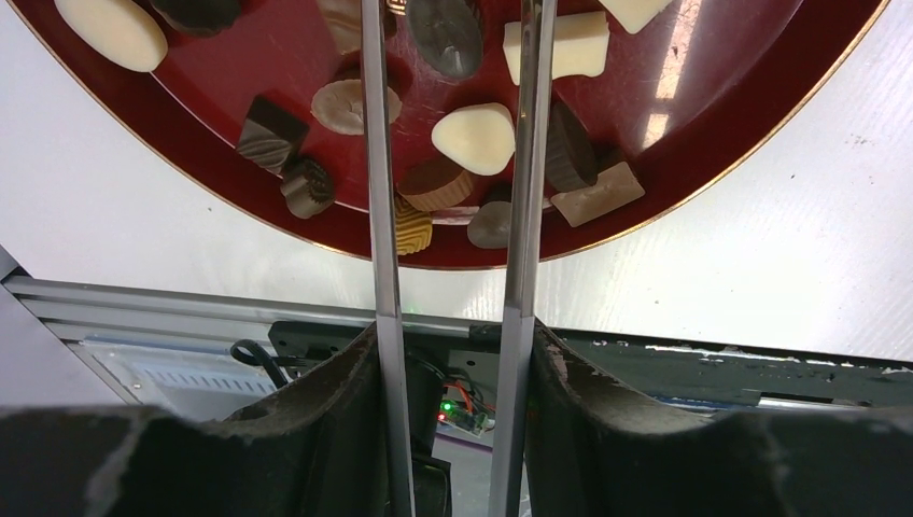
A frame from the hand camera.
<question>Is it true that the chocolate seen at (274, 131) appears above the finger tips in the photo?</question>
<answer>Yes.</answer>
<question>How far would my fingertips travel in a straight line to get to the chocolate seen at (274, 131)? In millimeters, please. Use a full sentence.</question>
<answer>The straight-line distance between the gripper tips and the chocolate seen at (274, 131) is 127 mm.</answer>
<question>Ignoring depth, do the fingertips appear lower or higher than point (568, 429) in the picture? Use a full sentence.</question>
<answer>In the picture, the fingertips appear higher than point (568, 429).</answer>
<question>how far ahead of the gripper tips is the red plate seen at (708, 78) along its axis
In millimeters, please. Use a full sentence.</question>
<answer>The forward distance from the fingertips along the gripper's axis to the red plate is 88 mm.</answer>
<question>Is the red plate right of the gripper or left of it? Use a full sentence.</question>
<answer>For alignment with the red plate, the direction of travel is right.</answer>
